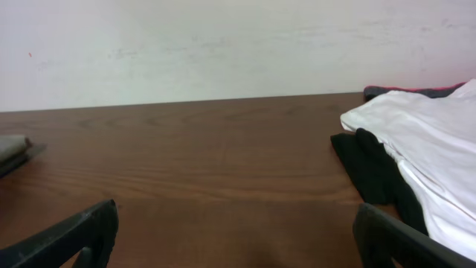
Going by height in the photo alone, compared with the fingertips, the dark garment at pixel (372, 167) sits higher.
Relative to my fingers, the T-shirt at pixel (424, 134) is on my right.
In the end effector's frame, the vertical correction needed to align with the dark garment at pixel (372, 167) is 10.6 cm down.
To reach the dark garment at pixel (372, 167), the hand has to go right.
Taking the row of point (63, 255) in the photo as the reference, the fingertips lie above it.
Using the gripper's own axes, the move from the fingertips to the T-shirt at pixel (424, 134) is 28.5 cm right, 8.2 cm down and 26.1 cm forward.
